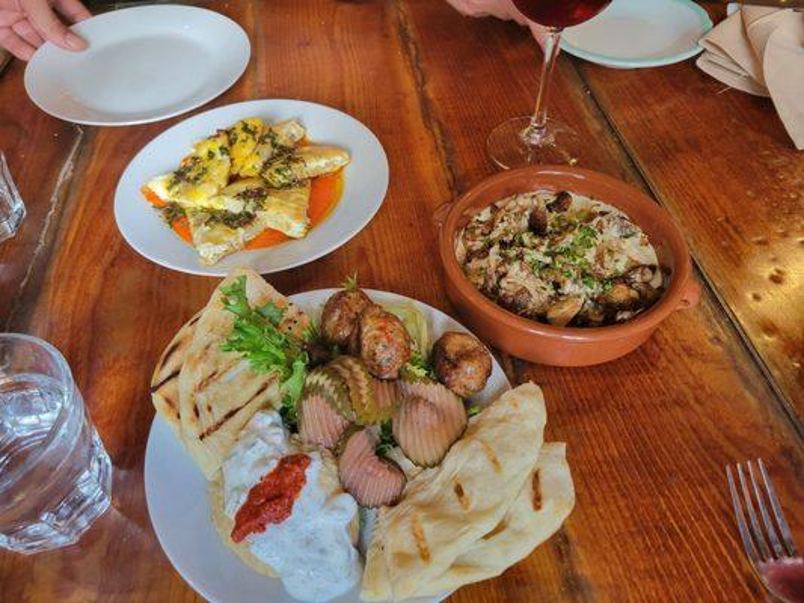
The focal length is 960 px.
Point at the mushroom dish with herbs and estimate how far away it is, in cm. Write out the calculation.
Location: (560, 260)
Edges: (456, 237), (664, 284)
Span in the image = sqrt((664 - 456)^2 + (284 - 237)^2) = 213 px
Physical span ≈ 14.8 cm
Distance from the camera = focal length * physical span / span in the image = 960 * 14.8 / 213 = 66.7 cm
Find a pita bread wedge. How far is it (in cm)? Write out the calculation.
Location: (227, 376)
Edges: (199, 468), (258, 275)
Span in the image = sqrt((258 - 199)^2 + (468 - 275)^2) = 202 px
Physical span ≈ 12.6 cm
Distance from the camera = focal length * physical span / span in the image = 960 * 12.6 / 202 = 59.9 cm
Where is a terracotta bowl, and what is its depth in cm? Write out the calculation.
Location: (548, 335)
Edges: (442, 260), (699, 287)
Span in the image = sqrt((699 - 442)^2 + (287 - 260)^2) = 258 px
Physical span ≈ 17.2 cm
Distance from the camera = focal length * physical span / span in the image = 960 * 17.2 / 258 = 64.0 cm
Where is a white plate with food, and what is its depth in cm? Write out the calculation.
Location: (251, 187)
Edges: (115, 214), (386, 163)
Span in the image = sqrt((386 - 115)^2 + (214 - 163)^2) = 276 px
Physical span ≈ 22.1 cm
Distance from the camera = focal length * physical span / span in the image = 960 * 22.1 / 276 = 76.9 cm
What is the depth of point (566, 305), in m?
0.632
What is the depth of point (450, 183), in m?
0.789
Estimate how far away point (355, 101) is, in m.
0.877
